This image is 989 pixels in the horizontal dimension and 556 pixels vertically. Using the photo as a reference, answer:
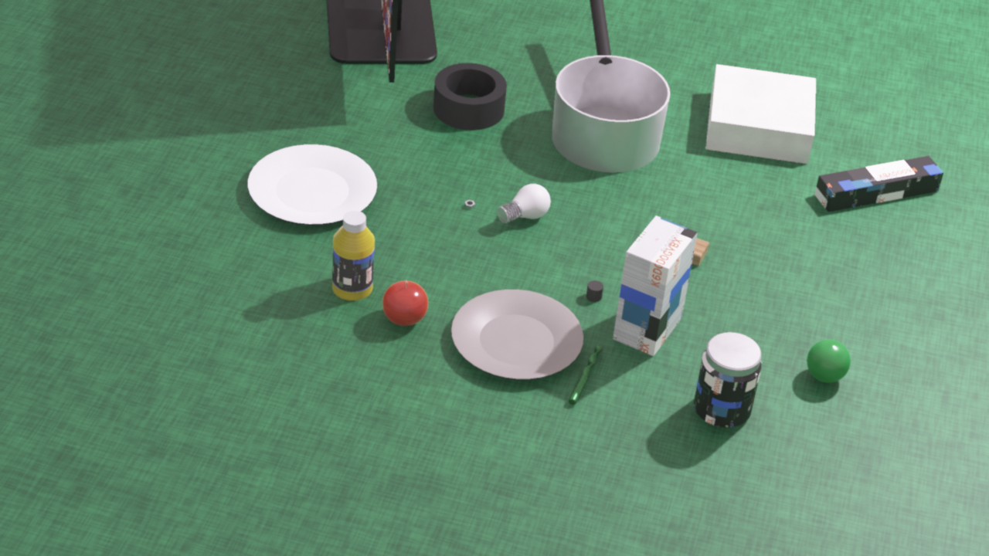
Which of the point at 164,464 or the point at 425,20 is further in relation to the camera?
the point at 425,20

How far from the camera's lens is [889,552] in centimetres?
227.7

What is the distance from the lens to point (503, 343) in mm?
2503

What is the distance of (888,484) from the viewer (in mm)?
2363

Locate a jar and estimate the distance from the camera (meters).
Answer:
(728, 380), 2.359 meters

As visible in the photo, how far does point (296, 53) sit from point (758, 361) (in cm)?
100.4

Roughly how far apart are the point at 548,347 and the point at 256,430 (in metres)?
0.41

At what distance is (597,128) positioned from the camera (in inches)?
108.60

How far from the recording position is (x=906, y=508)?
2.33 m

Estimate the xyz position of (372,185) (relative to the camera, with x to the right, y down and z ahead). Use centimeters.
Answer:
(-17.5, -13.3, 272.0)

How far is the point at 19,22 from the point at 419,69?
638mm

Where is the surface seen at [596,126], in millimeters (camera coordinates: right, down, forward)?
(148, -221, 2757)

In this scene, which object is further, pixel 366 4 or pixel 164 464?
pixel 366 4

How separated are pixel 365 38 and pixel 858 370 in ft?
3.23

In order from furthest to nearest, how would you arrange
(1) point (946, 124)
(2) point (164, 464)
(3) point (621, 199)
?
(1) point (946, 124), (3) point (621, 199), (2) point (164, 464)

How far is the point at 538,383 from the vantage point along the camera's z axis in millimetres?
2456

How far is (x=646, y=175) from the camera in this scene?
281.0 centimetres

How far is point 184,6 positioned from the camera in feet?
10.05

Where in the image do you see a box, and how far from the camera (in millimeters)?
[762, 114], 2855 millimeters
